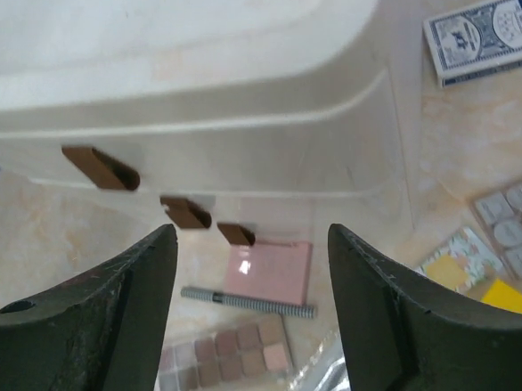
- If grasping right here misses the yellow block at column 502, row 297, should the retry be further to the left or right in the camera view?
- Right.
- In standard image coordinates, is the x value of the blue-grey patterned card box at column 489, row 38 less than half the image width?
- No.
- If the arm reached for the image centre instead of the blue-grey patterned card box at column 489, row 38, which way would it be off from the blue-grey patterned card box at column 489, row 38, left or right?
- Left.
